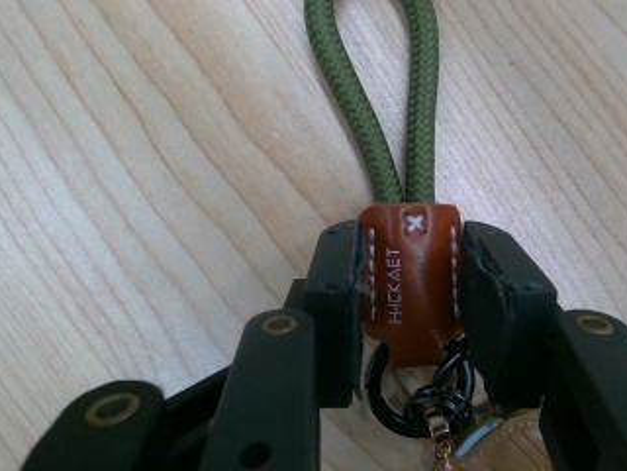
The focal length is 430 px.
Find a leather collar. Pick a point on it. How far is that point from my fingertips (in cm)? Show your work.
Where the fingertips would meet: pixel (410, 260), depth ≈ 11.2 cm
Leather collar: pixel (408, 281), depth ≈ 8.6 cm
Forward = object depth − fingertip depth = 8.6 − 11.2 = -2.6 cm
Right of the fingertips ≈ -0.3 cm
Down from the fingertips ≈ 0.3 cm
Total distance = √(forward² + right² + down²) = √((-2.6)² + (-0.3)² + 0.3²) = 2.6 cm
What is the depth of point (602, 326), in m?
0.070
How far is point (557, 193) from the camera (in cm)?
11.2
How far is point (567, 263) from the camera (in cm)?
11.3
